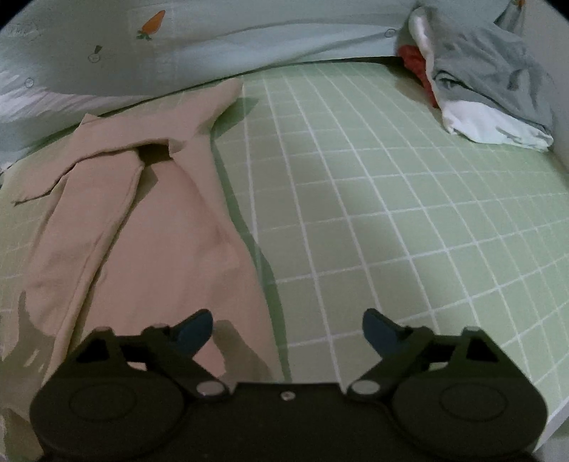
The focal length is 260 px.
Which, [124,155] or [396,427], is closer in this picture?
[396,427]

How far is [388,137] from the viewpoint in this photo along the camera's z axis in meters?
0.287

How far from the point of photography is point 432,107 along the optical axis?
0.348 m

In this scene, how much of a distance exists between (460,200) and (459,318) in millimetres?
128

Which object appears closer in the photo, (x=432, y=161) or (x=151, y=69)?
(x=432, y=161)

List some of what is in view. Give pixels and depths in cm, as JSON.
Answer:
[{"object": "pink garment", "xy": [149, 227], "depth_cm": 21.7}]

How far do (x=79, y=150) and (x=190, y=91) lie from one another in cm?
24.0

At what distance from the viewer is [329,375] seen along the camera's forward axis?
148mm

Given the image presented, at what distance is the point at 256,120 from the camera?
317 mm

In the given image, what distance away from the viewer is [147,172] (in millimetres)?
258

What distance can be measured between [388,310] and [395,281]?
2.4 centimetres

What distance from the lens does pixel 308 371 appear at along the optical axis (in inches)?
5.90

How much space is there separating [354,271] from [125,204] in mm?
222

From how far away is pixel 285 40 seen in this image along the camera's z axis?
379 millimetres

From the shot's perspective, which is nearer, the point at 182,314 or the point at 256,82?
the point at 182,314

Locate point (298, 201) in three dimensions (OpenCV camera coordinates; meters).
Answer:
(0.009, -0.042, 0.229)

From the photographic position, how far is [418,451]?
0.035m

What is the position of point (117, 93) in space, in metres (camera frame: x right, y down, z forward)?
(-0.335, -0.306, 0.372)
